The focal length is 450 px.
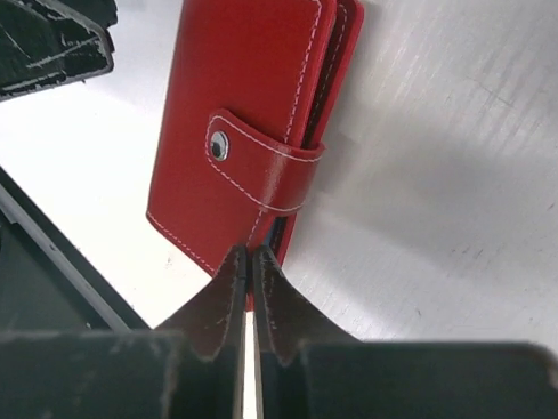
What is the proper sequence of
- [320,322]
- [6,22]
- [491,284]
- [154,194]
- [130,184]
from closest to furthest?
[320,322]
[6,22]
[491,284]
[154,194]
[130,184]

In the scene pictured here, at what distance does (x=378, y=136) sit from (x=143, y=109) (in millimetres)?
112

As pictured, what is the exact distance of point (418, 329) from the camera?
152 mm

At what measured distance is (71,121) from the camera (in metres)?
0.233

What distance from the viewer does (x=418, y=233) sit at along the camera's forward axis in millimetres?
145

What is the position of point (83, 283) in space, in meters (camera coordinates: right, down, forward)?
(-0.117, 0.044, 0.260)

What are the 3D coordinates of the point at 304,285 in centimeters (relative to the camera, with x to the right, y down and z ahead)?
(0.9, 2.9, 17.3)

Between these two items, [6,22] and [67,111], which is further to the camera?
[67,111]

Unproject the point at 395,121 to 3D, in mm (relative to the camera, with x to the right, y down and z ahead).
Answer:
(37, -28, 142)

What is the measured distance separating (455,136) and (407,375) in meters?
0.114

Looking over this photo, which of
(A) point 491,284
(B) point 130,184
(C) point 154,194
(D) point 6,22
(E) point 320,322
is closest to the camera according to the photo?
(E) point 320,322

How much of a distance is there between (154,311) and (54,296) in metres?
0.092

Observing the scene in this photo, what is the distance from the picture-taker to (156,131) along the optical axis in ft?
0.654

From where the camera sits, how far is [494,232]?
5.23 inches

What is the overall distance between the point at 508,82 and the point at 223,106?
83 millimetres

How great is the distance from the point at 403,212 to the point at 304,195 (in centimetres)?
3.5

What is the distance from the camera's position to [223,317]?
86 millimetres

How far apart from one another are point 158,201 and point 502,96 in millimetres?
127

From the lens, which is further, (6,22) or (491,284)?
(491,284)

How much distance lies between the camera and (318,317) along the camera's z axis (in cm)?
8.8

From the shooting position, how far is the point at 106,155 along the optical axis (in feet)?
0.731

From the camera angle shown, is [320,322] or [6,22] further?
[6,22]

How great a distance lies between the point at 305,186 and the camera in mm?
133
